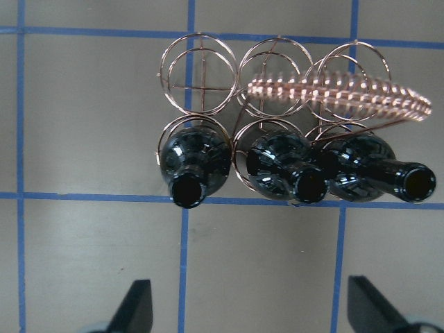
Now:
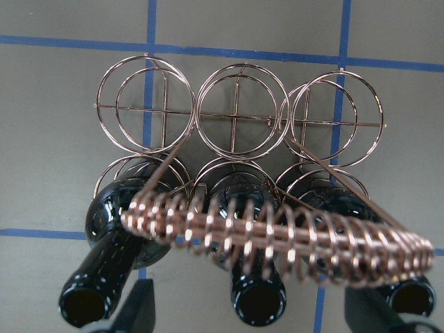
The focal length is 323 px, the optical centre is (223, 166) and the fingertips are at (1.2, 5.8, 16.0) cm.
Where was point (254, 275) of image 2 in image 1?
[304, 167]
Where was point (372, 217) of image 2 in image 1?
[386, 154]
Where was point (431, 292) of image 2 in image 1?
[432, 175]
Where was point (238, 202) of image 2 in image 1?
[278, 142]
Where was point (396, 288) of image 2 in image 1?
[406, 174]
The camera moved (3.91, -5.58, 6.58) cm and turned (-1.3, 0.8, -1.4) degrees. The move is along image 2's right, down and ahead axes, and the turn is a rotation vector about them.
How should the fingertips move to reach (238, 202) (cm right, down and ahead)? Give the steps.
Match in image 1: (278, 142)
Lens distortion: small
With the camera's turn undone = (278, 142) rotated by (1.3, -0.8, 1.4) degrees = (274, 136)
Disparity in y = 136 - 202 = -66 px
Pixels from centre = 136 - 166 = -30 px
Depth = (focal length * move down - pixels from centre * move ahead) / disparity = (323 * (-5.58) - (-30) * 6.58) / (-66) = (-1802.34 - (-197.4)) / (-66) = -1604.94 / (-66) = 24.3 cm
Right of the camera = (x - centre x) * depth / focal length = (238 - 223) * 24.3 / 323 = 1.1 cm
Down from the camera = (y - centre y) * depth / focal length = (202 - 166) * 24.3 / 323 = 2.7 cm
From the fingertips = (right, down, depth) - fingertips = (1.1, 2.7, 24.3) - (1.2, 5.8, 16.0) = (-0.1, -3.1, 8.3) cm
If I closed now, would that point be between the fingertips? no
